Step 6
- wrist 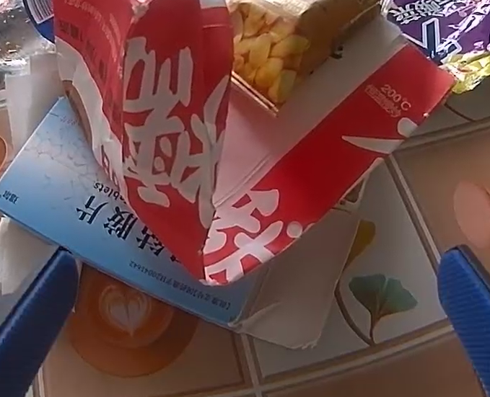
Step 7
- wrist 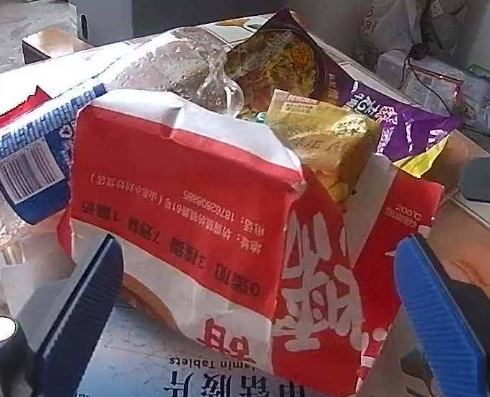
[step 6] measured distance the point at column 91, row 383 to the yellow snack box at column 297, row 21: 17.0cm
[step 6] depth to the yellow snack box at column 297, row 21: 14.7cm
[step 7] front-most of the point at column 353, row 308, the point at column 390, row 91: the point at column 353, row 308
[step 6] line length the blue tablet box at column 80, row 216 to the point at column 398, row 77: 13.9cm
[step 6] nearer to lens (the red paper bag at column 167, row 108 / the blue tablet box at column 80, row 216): the red paper bag
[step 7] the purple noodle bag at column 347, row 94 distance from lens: 38.6cm
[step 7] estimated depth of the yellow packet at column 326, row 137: 20.7cm
